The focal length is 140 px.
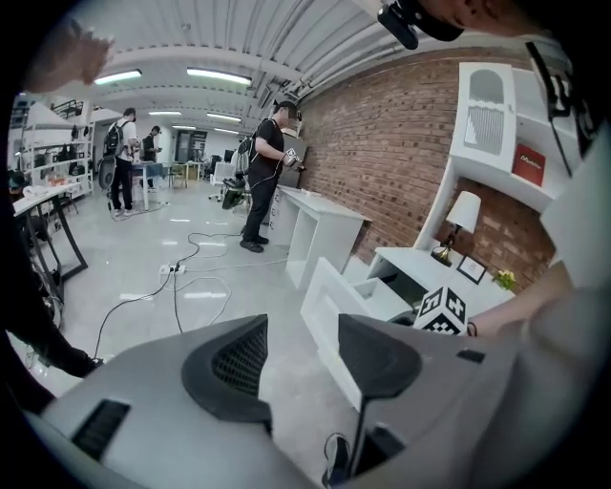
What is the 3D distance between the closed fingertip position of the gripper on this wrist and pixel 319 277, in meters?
0.24

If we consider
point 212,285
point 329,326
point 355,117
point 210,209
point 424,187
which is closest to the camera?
point 329,326

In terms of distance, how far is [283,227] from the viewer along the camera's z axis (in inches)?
74.05

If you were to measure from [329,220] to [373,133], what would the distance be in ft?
3.39

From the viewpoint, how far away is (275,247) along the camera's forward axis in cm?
186.7

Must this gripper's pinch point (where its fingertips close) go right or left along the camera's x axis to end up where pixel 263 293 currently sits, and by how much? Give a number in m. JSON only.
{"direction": "left", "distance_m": 0.351}

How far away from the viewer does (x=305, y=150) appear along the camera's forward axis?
2.12 metres

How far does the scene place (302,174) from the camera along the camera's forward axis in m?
2.35

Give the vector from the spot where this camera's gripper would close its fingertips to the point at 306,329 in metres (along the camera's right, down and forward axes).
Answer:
(0.004, 0.557, 0.842)

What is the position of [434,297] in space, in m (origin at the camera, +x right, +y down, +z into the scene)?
(0.213, 0.088, 0.183)

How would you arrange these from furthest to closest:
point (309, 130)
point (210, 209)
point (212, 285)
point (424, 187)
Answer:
1. point (210, 209)
2. point (309, 130)
3. point (212, 285)
4. point (424, 187)

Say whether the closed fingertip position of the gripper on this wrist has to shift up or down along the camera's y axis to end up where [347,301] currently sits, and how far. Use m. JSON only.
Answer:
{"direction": "down", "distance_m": 0.059}

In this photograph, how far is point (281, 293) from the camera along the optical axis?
1.20m

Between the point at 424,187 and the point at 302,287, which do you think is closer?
the point at 424,187

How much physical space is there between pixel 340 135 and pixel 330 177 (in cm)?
55.6

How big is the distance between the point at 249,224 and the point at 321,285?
4.587 feet

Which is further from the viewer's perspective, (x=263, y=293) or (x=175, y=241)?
(x=175, y=241)

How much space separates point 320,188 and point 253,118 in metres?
4.68

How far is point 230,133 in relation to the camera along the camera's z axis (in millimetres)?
4099

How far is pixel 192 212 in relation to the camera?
7.085 ft

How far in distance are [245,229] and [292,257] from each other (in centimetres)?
64.6

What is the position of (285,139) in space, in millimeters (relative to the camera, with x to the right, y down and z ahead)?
(-293, -1581, 1895)

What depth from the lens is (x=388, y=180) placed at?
1.06 m

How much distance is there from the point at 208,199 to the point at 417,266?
13.012 ft

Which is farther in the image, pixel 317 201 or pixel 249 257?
pixel 249 257

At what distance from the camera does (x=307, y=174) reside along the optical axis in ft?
7.17

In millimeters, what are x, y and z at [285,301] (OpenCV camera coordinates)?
(-159, 468, 1133)
